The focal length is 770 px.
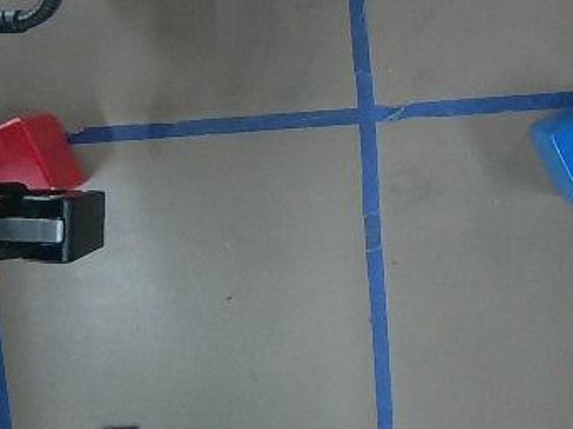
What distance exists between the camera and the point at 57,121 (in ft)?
1.59

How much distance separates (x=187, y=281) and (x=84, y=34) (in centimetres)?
16.7

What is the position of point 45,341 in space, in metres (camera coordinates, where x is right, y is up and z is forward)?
(-0.154, -0.081, 0.513)

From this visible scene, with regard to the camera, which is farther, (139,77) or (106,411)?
(106,411)

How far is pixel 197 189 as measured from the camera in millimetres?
487

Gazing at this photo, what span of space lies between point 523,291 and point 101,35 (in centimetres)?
30.8

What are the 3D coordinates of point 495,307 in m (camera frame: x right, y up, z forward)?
(0.132, -0.059, 0.490)

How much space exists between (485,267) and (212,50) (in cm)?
21.7

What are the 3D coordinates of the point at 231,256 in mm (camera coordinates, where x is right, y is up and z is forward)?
(-35, -26, 494)

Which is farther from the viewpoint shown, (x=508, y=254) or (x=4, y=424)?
(x=4, y=424)

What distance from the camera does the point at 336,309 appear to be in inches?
19.55

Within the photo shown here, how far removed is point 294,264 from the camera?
0.49m

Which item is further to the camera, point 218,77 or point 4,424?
point 4,424

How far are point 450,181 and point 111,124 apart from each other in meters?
0.21

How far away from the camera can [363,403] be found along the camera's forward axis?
19.97 inches

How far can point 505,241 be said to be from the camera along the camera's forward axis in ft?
1.58

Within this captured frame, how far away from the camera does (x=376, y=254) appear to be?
0.49m

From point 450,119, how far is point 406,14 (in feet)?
0.23

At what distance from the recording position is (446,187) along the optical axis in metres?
0.48

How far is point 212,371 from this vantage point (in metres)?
0.51

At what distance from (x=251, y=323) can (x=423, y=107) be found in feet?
0.57
